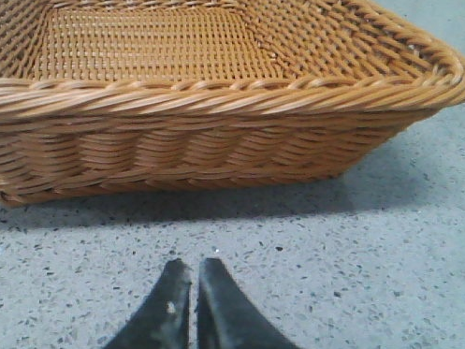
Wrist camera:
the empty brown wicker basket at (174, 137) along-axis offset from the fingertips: 2.7 in
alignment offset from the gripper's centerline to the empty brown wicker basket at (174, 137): left: 0.2 in and up: 1.1 in
